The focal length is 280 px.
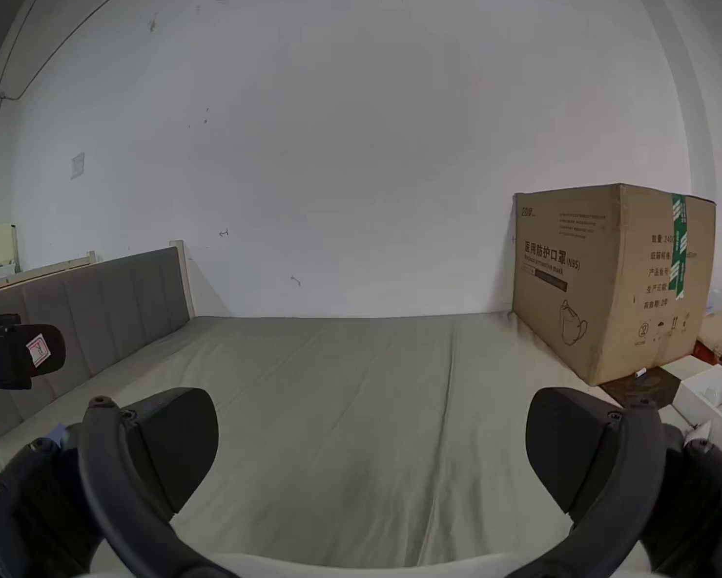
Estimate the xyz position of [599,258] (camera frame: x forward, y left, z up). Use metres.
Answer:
(0.498, -0.570, 0.057)

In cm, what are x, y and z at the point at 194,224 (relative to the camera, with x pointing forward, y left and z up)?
(112.9, 78.5, 28.7)

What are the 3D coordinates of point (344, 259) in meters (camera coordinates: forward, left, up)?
(1.108, 0.065, 0.117)

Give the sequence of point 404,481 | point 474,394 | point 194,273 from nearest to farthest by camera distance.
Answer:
1. point 404,481
2. point 474,394
3. point 194,273

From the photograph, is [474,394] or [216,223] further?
[216,223]

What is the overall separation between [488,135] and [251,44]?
115.3cm

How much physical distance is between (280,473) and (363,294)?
804 millimetres

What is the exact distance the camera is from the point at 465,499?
13.04 inches

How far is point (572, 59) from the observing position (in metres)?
0.724

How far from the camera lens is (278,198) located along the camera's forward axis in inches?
41.95

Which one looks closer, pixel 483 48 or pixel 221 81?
pixel 483 48

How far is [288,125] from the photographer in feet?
3.213

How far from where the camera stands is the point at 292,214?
1.078 m

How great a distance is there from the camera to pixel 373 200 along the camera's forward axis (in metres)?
1.035

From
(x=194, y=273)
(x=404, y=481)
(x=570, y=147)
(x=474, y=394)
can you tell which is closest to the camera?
(x=404, y=481)

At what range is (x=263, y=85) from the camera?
3.064 ft

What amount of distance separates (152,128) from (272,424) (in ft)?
4.947

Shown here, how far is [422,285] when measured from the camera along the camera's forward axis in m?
1.104

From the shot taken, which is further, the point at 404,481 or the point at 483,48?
the point at 483,48

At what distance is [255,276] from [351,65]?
0.996 metres

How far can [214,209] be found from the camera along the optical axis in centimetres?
110.2

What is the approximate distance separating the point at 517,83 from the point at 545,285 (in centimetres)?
85.5

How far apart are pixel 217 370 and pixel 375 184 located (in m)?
0.858
